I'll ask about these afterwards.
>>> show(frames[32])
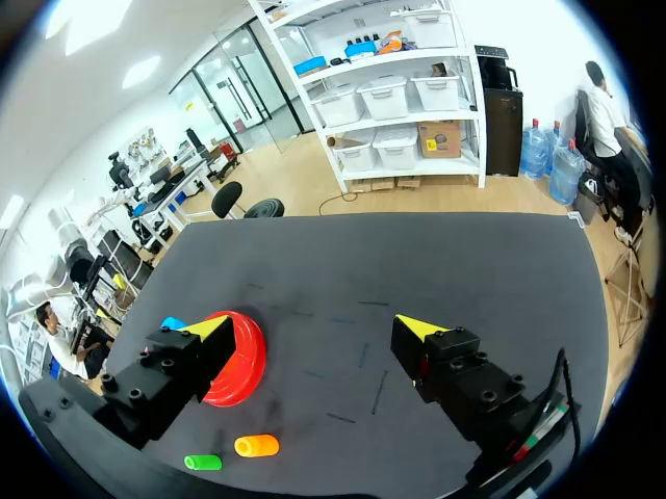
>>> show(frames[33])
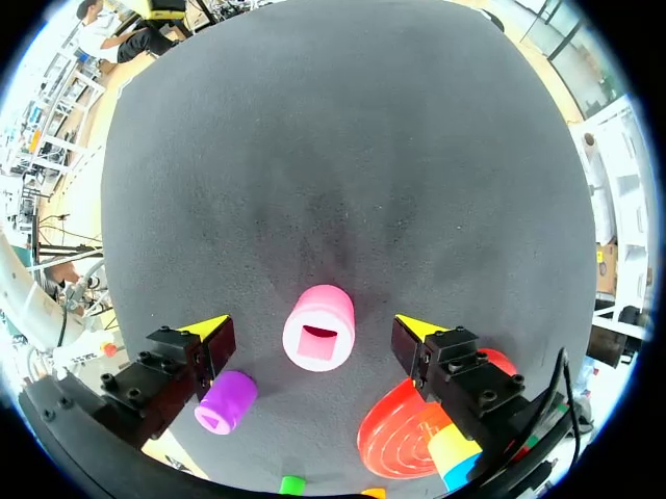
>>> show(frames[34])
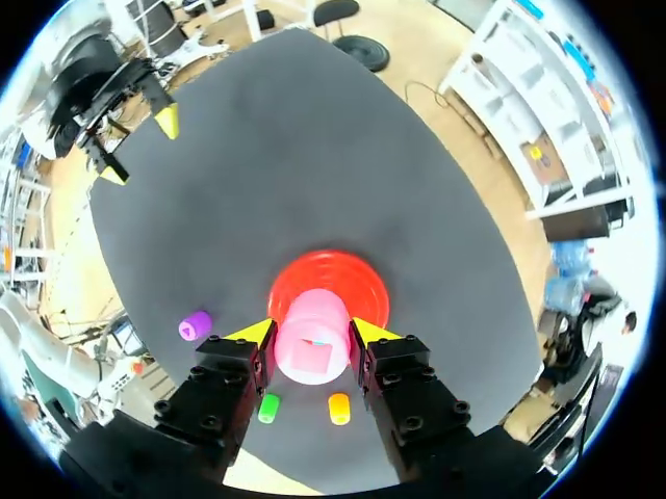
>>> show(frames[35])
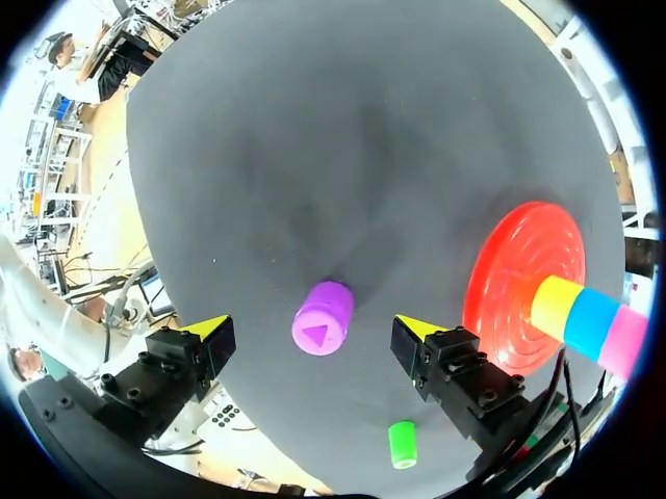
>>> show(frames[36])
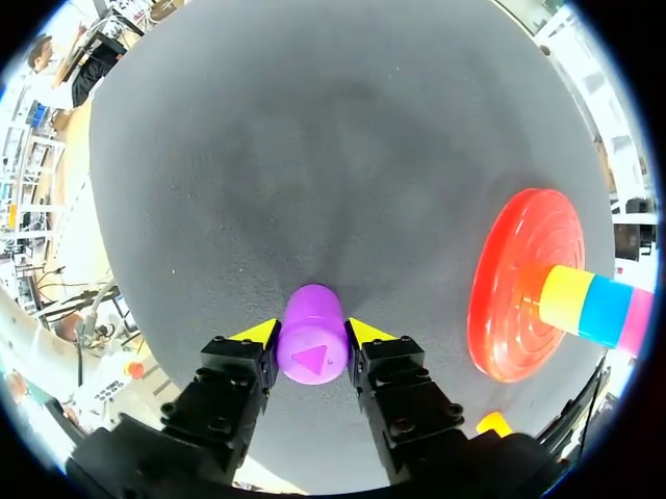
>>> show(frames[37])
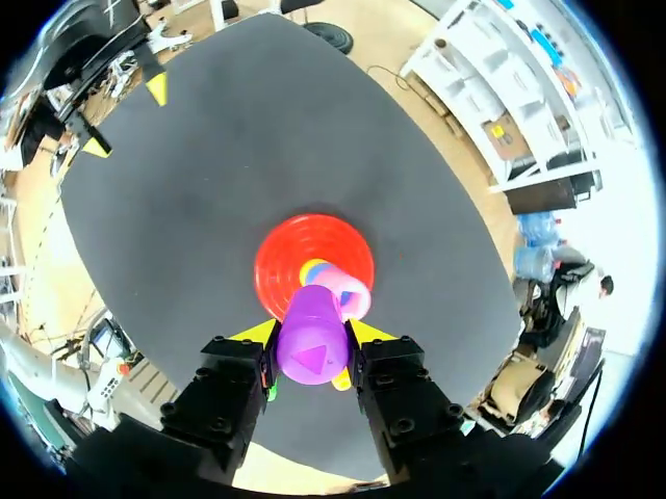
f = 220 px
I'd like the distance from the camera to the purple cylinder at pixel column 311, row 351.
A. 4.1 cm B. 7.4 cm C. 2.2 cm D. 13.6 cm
B
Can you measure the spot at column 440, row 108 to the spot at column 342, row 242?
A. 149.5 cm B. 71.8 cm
A
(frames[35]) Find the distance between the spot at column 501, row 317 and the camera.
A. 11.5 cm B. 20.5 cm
A
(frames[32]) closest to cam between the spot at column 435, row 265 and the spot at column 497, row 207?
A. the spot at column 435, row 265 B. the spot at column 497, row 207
A
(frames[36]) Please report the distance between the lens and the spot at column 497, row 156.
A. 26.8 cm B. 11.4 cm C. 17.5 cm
B
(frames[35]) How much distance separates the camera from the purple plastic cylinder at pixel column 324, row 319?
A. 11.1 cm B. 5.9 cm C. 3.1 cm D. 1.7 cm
A
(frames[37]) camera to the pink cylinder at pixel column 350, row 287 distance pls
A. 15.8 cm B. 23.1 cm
A
